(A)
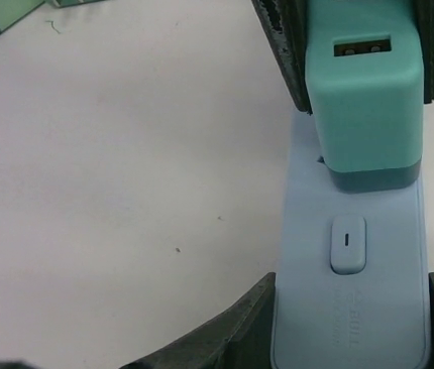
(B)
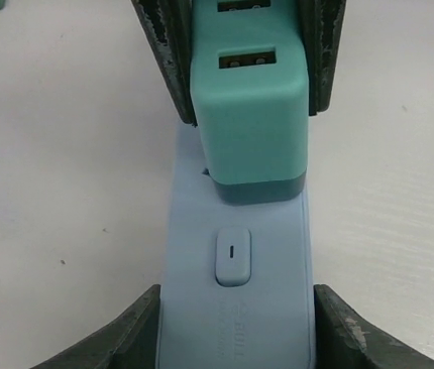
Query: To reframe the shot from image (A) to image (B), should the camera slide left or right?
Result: right
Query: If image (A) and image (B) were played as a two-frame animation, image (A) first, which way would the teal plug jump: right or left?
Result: left
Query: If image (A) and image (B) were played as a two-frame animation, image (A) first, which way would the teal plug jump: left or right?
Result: left
